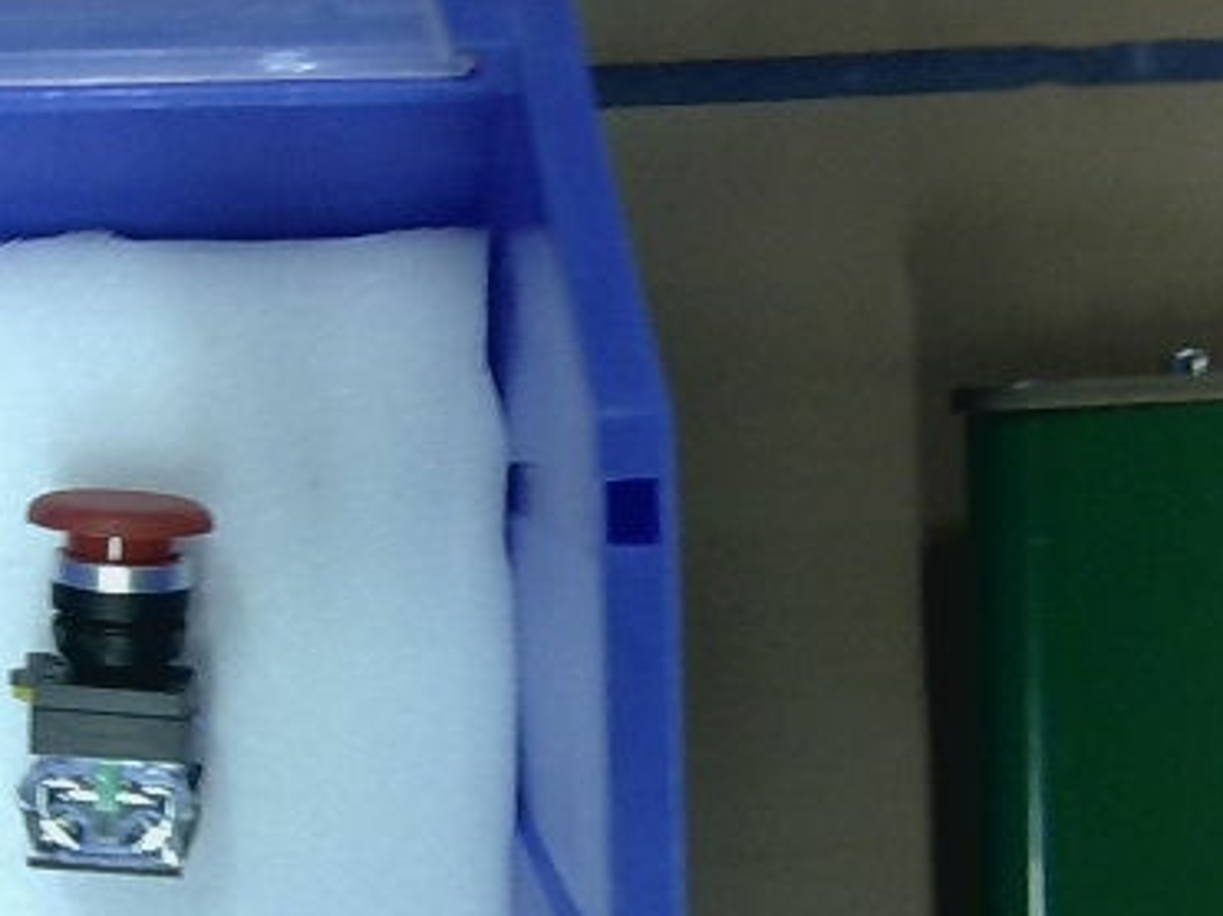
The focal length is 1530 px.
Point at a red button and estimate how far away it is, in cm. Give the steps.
Pixel: (113, 525)
Opposite edges: (27, 520), (205, 532)
Size in the image = sqrt((205 - 27)**2 + (532 - 520)**2) = 178 px
True size ~ 3.6 cm
Depth = focal length * true size / size in the image = 1530 * 3.6 / 178 = 30.9 cm
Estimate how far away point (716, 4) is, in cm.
35.9
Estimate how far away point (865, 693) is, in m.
0.382
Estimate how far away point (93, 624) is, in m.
0.312
